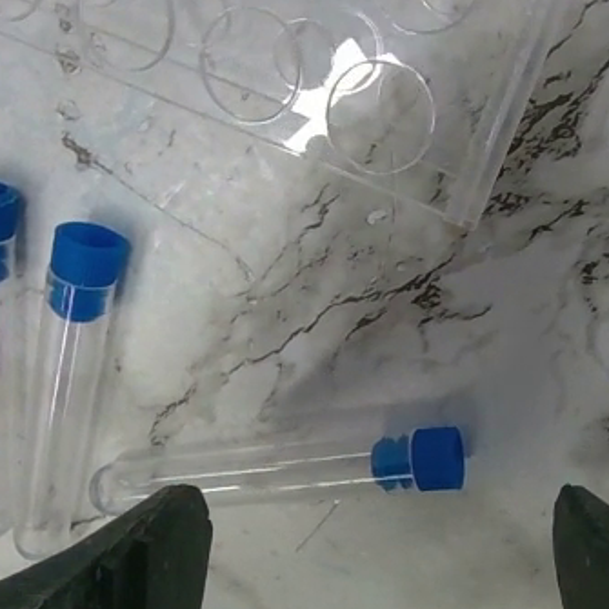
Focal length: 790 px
1. From the camera's view, to reach the blue-capped tube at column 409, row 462, which way must the blue cap at column 88, row 259 travel horizontally?
right
2. in the picture, is the blue cap at column 88, row 259 down or up relative to the blue-capped tube?
up
3. Is the blue cap at column 88, row 259 wider than 2.7 centimeters in width?
no
